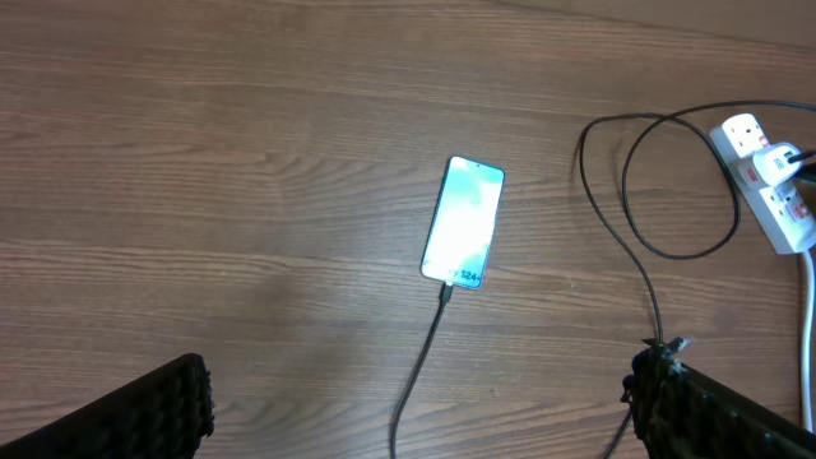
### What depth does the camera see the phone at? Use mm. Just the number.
504

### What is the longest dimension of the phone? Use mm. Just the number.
156

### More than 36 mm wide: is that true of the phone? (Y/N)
Y

